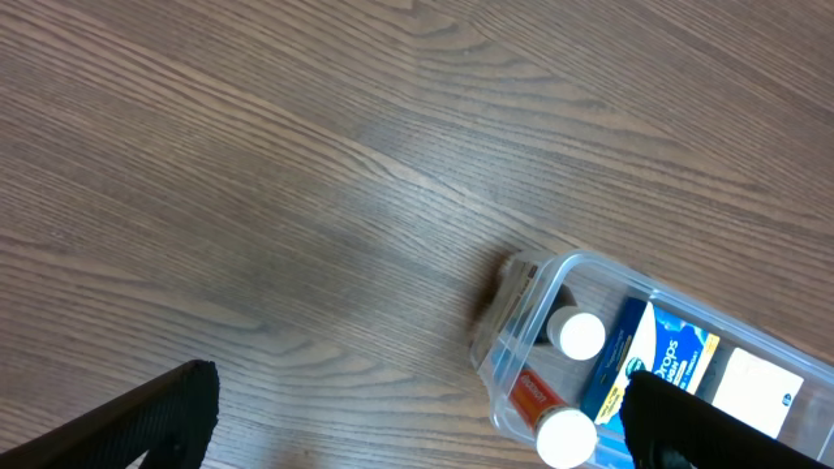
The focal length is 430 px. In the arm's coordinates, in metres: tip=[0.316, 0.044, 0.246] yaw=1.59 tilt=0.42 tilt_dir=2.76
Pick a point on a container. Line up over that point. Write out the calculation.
Container: at (549, 362)
Going straight down, the gripper lands at: (362, 256)
Error right in the picture ≈ 0.166 m
Error up in the picture ≈ -0.098 m
Picture right, in the arm's axes = (cos(yaw), sin(yaw)) = (cos(1.59), sin(1.59)) = (-0.019, 1.000)
Picture up, in the arm's axes = (-sin(yaw), cos(yaw)) = (-1.000, -0.019)
Move = error right × picture right + error up × picture up = 0.166 × (-0.019, 1.000) + (-0.098) × (-1.000, -0.019) = (0.095, 0.168) m
Target = tip + move = (0.316, 0.044) + (0.095, 0.168) = (0.411, 0.212) m
Distance to move = √(0.095² + 0.168²) = 0.193 m
Lined up before moving (within 0.02 m)? 0.193 ≥ 0.02, so no
